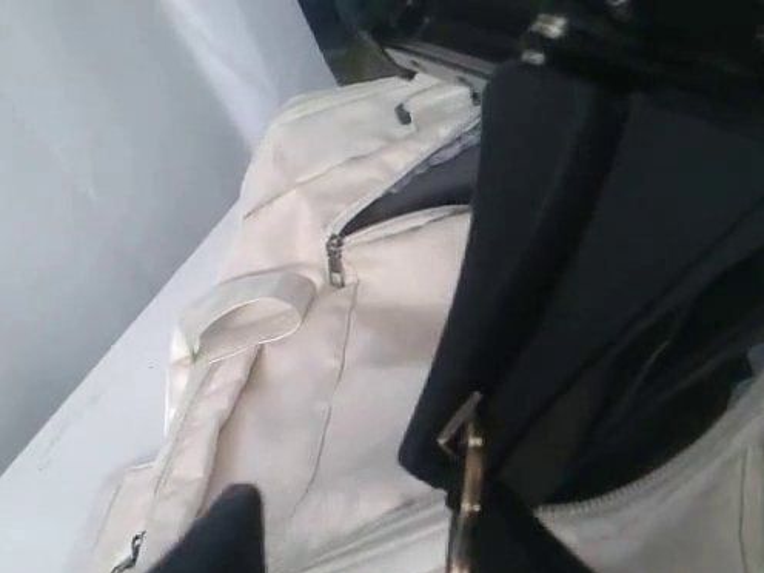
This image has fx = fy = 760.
For the zip slider located at 335,245, what's the left/right correction for the gripper in millimetres? Leave out the unit. Count right as positive.
Answer:
-14
Is the zip slider located at 335,245 beyond where the jaws end up after a 100mm advance along their pointing direction? (yes/no)
Answer:
yes
